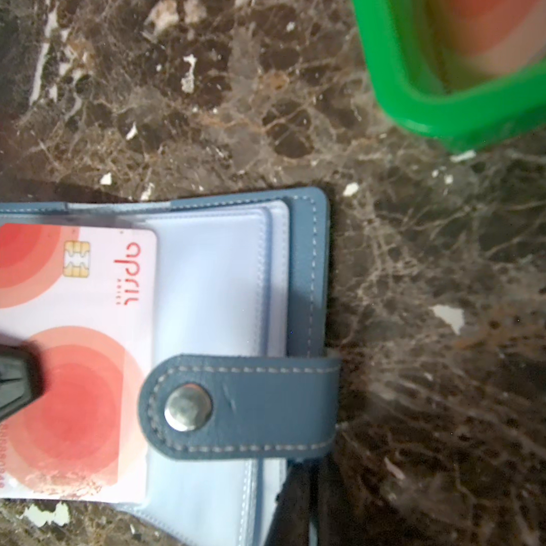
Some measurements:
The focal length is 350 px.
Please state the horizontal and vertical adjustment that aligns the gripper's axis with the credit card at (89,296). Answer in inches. left by 2.8 inches, up by 1.3 inches
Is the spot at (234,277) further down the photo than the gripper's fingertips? no
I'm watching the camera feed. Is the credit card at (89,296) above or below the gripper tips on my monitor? above
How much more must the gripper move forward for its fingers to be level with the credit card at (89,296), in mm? 35 millimetres
